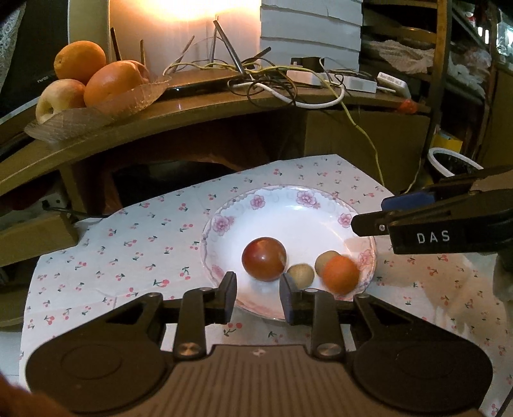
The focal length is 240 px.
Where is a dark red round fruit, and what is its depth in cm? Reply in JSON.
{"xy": [264, 258], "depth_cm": 21.5}
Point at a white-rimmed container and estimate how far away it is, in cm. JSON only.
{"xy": [449, 160], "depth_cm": 56.7}
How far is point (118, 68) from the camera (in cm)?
21.5
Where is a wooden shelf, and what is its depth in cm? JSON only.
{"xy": [199, 112], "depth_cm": 29.8}
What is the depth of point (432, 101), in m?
0.499
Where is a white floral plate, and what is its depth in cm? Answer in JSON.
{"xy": [289, 208], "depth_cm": 30.4}
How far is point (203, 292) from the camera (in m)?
0.103
